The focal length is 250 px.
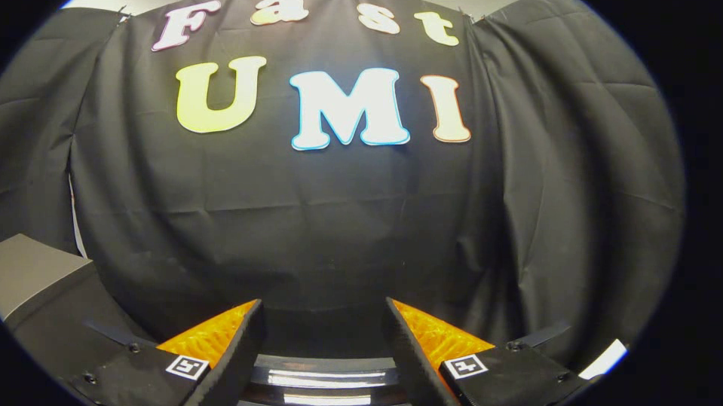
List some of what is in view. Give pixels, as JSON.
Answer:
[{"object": "grey block", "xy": [21, 271]}, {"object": "washing machine", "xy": [327, 381]}]

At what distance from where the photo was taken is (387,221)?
754mm

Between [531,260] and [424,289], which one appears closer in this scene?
[531,260]

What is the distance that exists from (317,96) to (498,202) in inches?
28.19

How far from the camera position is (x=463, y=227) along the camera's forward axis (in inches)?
33.60

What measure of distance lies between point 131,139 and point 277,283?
2.474 feet

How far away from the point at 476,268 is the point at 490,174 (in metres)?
0.410

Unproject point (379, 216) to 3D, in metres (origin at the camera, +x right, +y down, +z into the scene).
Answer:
(0.055, 0.047, 0.746)

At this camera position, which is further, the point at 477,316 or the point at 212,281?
the point at 477,316

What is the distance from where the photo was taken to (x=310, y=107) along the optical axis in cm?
68.0

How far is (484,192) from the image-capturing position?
0.819 m

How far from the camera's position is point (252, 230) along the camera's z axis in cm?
66.9

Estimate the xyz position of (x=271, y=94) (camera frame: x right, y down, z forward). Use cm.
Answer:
(-26.6, -39.2, 66.2)

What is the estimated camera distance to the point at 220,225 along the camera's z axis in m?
0.649

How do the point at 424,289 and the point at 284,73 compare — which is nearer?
the point at 284,73

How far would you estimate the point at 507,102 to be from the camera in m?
0.762

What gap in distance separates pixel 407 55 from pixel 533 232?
32.13 inches

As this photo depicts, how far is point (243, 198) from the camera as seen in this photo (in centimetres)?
65.9
